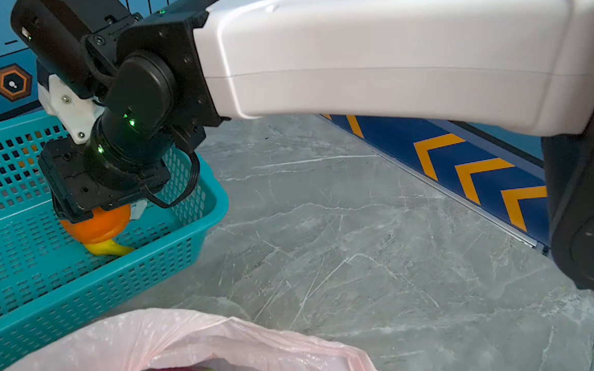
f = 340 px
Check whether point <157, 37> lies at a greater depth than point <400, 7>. Yes.
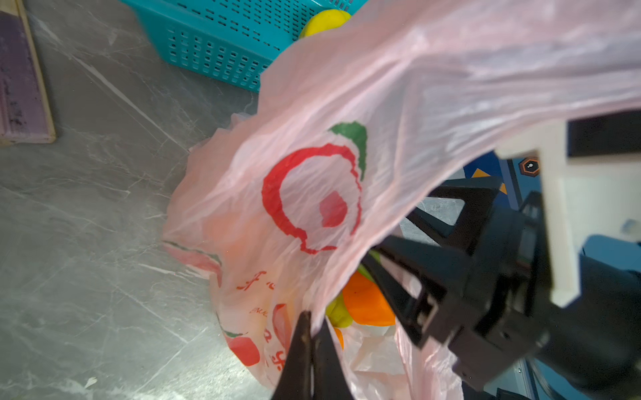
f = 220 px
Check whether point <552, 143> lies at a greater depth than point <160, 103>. No.
